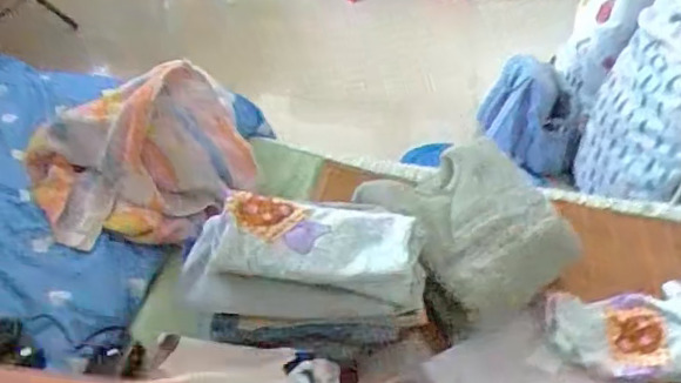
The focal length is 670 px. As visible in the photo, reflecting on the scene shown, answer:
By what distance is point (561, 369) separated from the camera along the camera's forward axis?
3.081ft

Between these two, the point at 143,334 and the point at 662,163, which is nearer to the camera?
the point at 143,334

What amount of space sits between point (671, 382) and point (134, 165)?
852 mm

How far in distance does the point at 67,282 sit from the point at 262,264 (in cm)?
33.4

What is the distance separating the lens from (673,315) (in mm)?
930

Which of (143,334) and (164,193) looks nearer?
(143,334)

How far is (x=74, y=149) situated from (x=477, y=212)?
65.7 cm

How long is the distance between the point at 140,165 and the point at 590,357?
73.9cm

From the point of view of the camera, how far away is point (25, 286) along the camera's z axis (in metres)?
0.939

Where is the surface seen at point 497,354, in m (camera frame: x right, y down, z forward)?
(0.223, 0.232, 0.951)

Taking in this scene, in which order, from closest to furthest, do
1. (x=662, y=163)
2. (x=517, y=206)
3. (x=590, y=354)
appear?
(x=590, y=354)
(x=517, y=206)
(x=662, y=163)

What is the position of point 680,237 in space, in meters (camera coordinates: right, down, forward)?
(0.610, 0.083, 1.198)

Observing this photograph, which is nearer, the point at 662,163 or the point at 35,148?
the point at 35,148

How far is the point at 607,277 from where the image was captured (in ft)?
3.897

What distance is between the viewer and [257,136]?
129.0 centimetres

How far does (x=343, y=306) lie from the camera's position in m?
0.832

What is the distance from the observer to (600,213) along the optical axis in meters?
1.215

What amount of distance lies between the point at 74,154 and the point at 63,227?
0.419 ft

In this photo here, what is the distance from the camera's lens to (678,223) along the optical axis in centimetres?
121.0

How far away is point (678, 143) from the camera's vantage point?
1558 mm

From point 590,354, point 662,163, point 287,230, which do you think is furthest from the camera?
point 662,163

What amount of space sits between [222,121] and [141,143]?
136 mm

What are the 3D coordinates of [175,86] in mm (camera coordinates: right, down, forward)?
(-260, -165, 1051)
